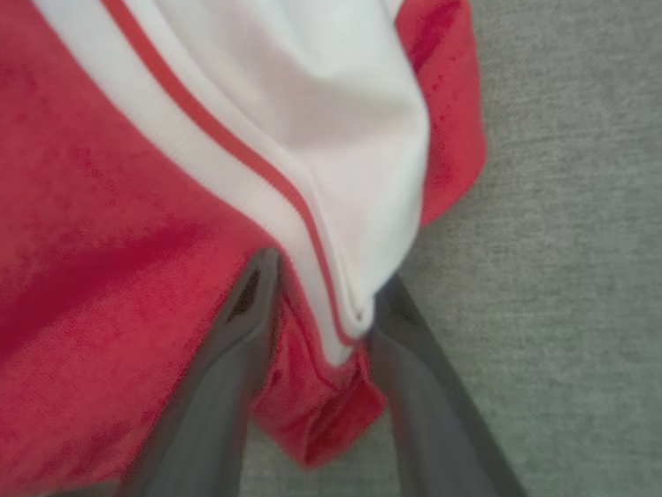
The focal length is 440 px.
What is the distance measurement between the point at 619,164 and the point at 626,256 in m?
0.020

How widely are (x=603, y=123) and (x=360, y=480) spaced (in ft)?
0.300

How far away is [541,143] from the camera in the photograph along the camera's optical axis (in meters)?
0.098

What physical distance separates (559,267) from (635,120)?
0.120ft

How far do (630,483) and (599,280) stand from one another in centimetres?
3.7

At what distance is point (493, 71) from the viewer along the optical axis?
0.104 meters

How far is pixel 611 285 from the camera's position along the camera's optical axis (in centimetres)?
8.9

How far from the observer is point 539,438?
0.086 metres

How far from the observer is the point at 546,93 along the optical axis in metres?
0.100

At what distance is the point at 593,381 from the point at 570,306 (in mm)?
14

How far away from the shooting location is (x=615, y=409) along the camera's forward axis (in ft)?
0.278

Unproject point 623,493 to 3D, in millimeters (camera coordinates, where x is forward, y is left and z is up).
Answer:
(82, -52, -44)

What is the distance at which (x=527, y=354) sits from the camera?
89mm

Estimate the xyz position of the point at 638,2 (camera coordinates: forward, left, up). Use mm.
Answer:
(101, -72, 58)

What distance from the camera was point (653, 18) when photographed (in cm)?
10.0

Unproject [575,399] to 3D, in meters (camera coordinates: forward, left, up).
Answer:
(0.086, -0.046, -0.028)

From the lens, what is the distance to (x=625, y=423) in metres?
0.084
